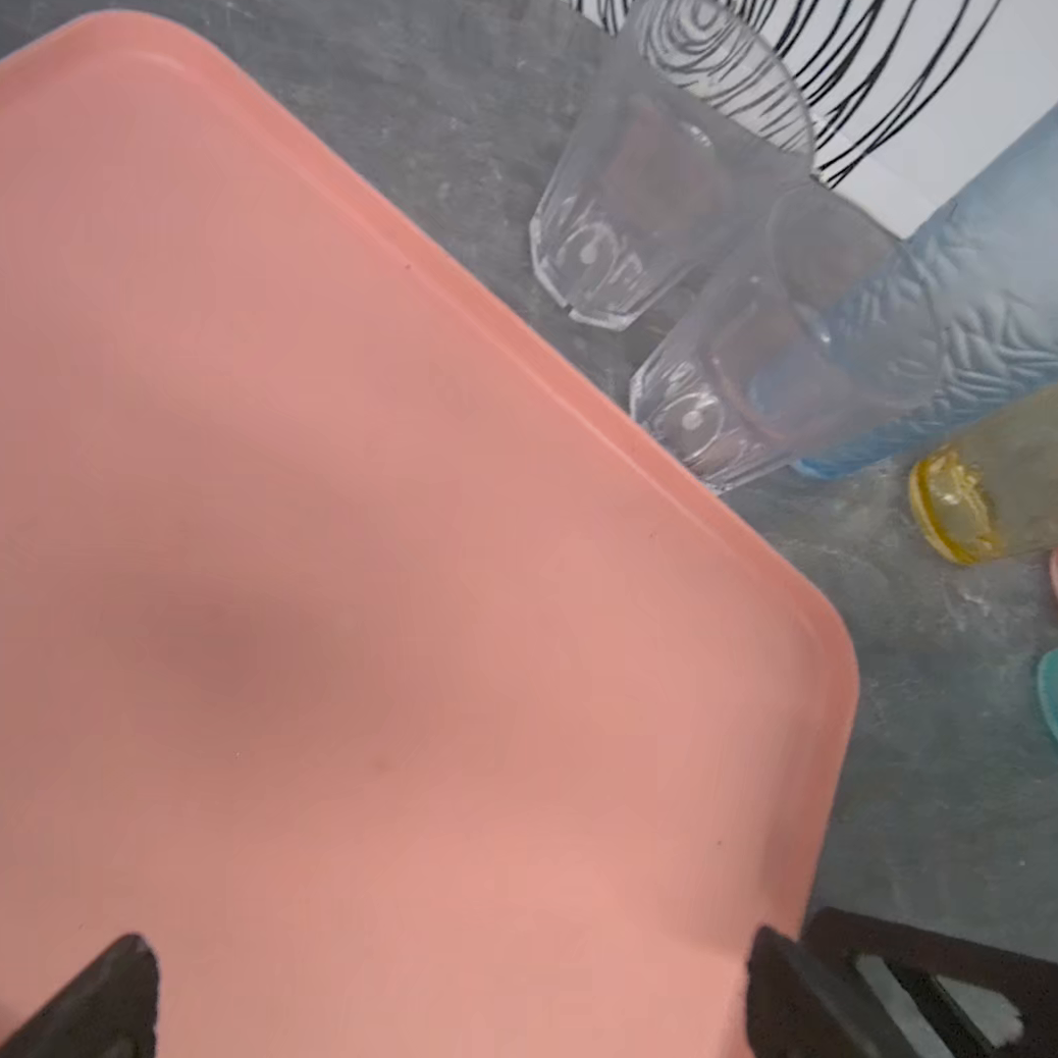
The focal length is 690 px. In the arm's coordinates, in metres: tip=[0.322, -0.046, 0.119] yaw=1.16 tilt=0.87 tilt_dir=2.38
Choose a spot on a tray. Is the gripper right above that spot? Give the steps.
Tray: pixel (85, 566)
Where the gripper would land: (293, 898)
Gap right in the image ≈ -0.067 m
Gap up in the image ≈ 0.086 m
Image right, in the arm's axes = (cos(yaw), sin(yaw)) = (cos(1.16), sin(1.16)) = (0.399, 0.917)
Image up, in the arm's axes = (-sin(yaw), cos(yaw)) = (-0.917, 0.399)
Move = gap right × image right + gap up × image up = -0.067 × (0.399, 0.917) + 0.086 × (-0.917, 0.399) = (-0.106, -0.027) m
Goal = tip + move = (0.322, -0.046) + (-0.106, -0.027) = (0.216, -0.073) m
Length of the move = √((-0.106)² + (-0.027)²) = 0.109 m
Lined up (within 0.02 m)? 0.109 ≥ 0.02, so no
